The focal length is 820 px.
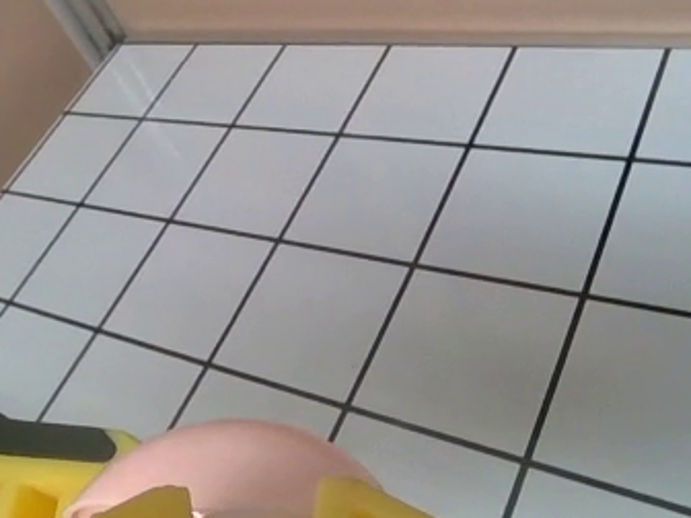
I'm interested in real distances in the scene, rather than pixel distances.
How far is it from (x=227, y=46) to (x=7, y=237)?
0.26 metres

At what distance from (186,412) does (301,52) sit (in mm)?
334

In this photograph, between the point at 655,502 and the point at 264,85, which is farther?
the point at 264,85

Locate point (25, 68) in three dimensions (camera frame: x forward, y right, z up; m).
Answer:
(0.773, -0.319, 0.191)

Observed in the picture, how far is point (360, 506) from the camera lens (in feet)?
0.28

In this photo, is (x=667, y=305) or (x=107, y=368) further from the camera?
(x=107, y=368)

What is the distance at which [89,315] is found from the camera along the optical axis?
563 mm

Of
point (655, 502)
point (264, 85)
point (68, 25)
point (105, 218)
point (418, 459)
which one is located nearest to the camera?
point (655, 502)

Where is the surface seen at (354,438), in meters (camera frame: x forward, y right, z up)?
(0.443, 0.004, -0.096)

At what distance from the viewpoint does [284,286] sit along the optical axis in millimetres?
526

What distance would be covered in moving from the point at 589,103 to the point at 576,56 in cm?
4.9

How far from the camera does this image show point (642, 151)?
0.51 metres

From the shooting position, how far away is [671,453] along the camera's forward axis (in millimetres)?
393

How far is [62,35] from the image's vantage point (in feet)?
2.65

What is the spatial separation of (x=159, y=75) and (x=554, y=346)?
1.497 ft

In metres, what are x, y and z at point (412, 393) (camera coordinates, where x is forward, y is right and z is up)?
(0.450, 0.035, -0.072)

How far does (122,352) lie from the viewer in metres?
0.53

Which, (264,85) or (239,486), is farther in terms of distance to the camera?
(264,85)

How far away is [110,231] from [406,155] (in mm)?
234

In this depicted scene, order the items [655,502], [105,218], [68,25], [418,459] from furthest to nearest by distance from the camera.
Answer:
[68,25]
[105,218]
[418,459]
[655,502]

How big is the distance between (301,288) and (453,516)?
0.579ft

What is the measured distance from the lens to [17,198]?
0.68 metres

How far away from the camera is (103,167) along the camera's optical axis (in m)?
0.67
